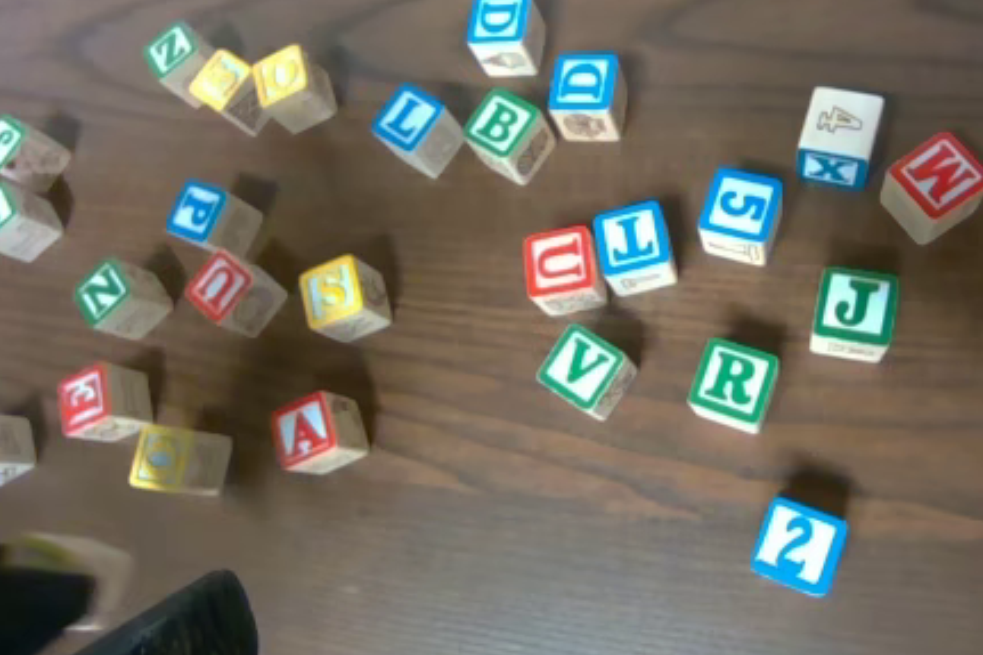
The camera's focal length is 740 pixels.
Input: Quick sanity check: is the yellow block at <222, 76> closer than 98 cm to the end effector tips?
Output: yes
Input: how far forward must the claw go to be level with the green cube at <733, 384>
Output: 19.6 cm
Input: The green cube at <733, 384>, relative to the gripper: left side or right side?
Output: right
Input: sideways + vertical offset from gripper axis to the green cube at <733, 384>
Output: 5.4 cm to the right / 6.9 cm down
